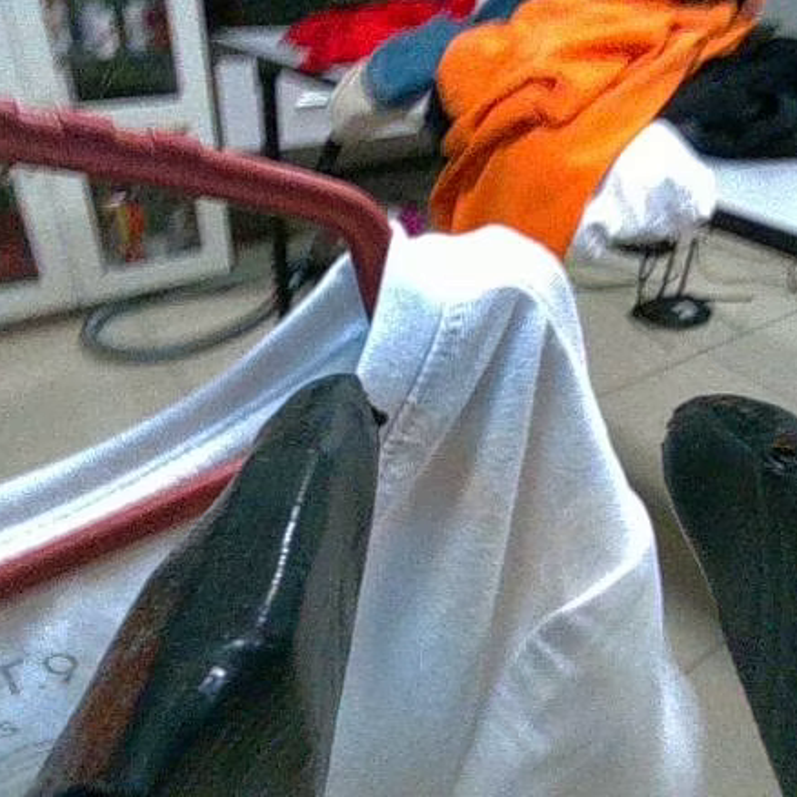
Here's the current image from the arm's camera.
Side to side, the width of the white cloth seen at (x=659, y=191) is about 3 inches.
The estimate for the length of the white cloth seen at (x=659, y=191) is 5 inches.
